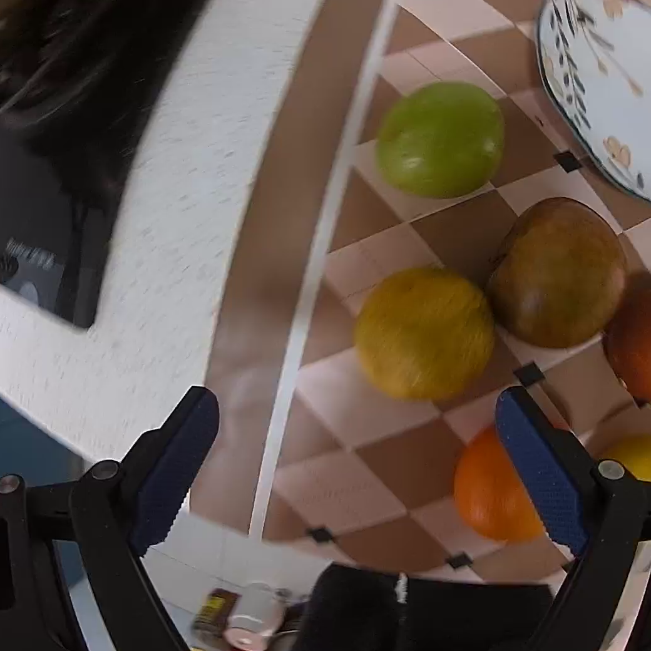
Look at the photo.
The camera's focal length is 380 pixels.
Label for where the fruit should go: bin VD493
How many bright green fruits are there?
There is one bright green fruit.
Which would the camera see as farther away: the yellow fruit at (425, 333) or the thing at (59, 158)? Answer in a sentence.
In this photo, of the yellow fruit at (425, 333) and the thing at (59, 158), the more distant one is the thing at (59, 158).
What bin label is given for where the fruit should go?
VD493
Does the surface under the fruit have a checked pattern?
Yes, it does.
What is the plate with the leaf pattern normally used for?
It is normally used for serving or holding food.
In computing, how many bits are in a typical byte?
Eight bits
